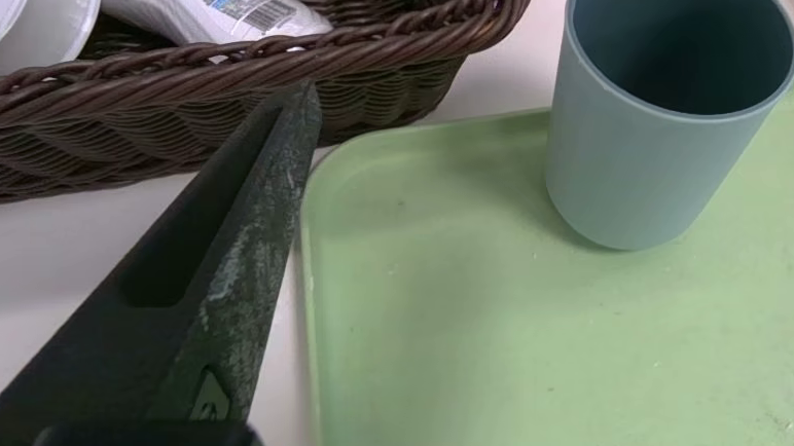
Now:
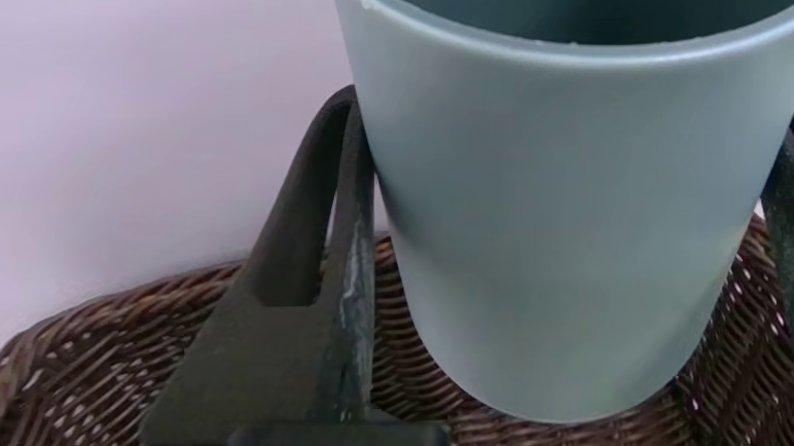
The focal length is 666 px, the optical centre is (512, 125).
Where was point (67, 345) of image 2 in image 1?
out of view
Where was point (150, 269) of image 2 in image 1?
out of view
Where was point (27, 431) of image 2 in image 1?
out of view
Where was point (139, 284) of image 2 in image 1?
out of view
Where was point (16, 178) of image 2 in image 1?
out of view
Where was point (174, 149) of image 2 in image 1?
out of view
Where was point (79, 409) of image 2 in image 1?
out of view
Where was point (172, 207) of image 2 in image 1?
out of view
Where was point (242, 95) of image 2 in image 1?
out of view
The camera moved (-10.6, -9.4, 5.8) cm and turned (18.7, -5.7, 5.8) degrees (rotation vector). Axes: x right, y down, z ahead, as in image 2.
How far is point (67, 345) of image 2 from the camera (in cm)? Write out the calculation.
Match in image 1: out of view, so can't triangulate
Depth ~ 24.4 cm
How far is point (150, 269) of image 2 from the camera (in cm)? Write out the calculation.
Match in image 1: out of view, so can't triangulate
Depth ~ 26.1 cm
